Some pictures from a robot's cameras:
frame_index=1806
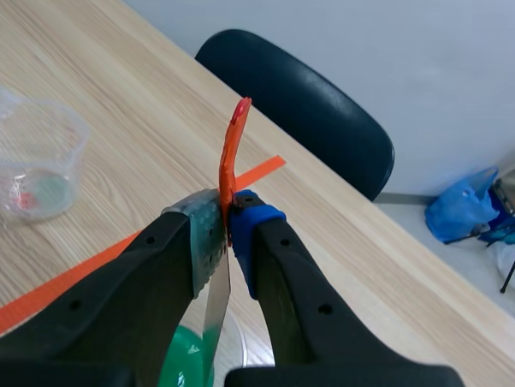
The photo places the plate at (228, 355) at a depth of 31 centimeters.
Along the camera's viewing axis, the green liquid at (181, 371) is 27 centimeters out.
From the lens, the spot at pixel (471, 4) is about 98 centimeters away.
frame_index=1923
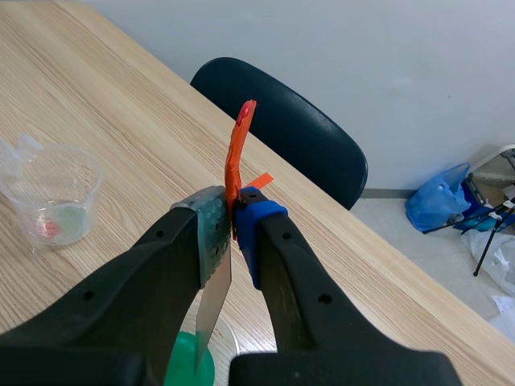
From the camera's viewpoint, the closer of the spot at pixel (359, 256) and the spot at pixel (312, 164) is the spot at pixel (359, 256).
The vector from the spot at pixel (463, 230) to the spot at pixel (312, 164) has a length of 176 centimeters.
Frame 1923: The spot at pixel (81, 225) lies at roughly 34 centimeters from the camera.
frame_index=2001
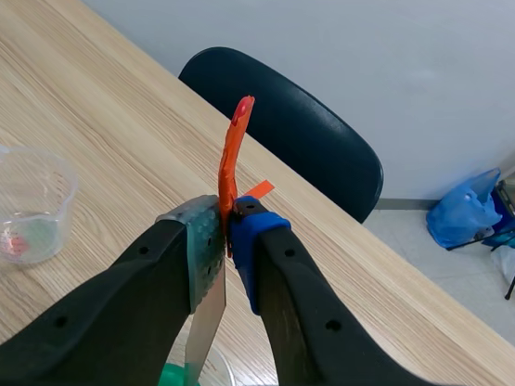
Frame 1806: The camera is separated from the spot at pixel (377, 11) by 94 centimeters.
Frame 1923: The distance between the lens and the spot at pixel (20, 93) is 50 centimeters.
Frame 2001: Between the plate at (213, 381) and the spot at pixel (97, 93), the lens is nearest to the plate at (213, 381).
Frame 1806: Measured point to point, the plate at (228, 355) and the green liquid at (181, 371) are 5 centimeters apart.
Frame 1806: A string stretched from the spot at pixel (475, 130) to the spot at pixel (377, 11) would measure 82 centimeters.
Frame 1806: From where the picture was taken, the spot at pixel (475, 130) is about 144 centimeters away.
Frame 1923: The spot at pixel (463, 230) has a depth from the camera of 193 centimeters.
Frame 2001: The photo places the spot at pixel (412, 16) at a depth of 102 centimeters.
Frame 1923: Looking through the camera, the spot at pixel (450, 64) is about 118 centimeters away.
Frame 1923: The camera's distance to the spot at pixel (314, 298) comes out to 7 centimeters.
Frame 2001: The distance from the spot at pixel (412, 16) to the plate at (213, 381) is 108 centimeters.
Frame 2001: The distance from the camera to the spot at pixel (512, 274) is 178 centimeters.
